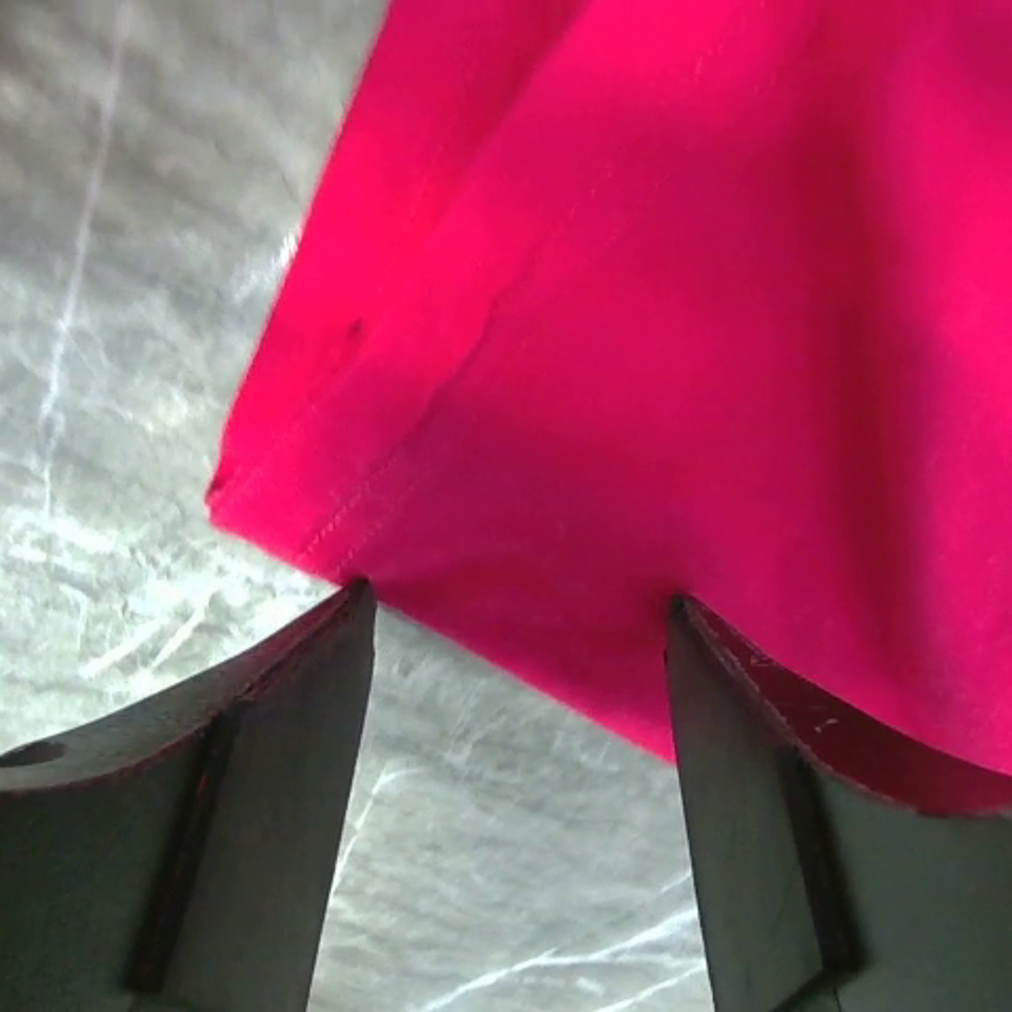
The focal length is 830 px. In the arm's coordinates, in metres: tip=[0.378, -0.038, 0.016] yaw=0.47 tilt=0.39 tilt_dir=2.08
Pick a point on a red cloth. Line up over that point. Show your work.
Red cloth: at (804, 315)
Spot straight below the gripper: (520, 590)
Gap right in the picture ≈ 0.044 m
Gap up in the picture ≈ 0.053 m
Picture right, in the arm's axes = (cos(yaw), sin(yaw)) = (cos(0.47), sin(0.47)) = (0.892, 0.453)
Picture up, in the arm's axes = (-sin(yaw), cos(yaw)) = (-0.453, 0.892)
Move = gap right × picture right + gap up × picture up = 0.044 × (0.892, 0.453) + 0.053 × (-0.453, 0.892) = (0.015, 0.067) m
Goal = tip + move = (0.378, -0.038) + (0.015, 0.067) = (0.393, 0.029) m
Distance to move = √(0.015² + 0.067²) = 0.069 m
Lined up to begin with (within 0.02 m)? 0.069 ≥ 0.02, so no
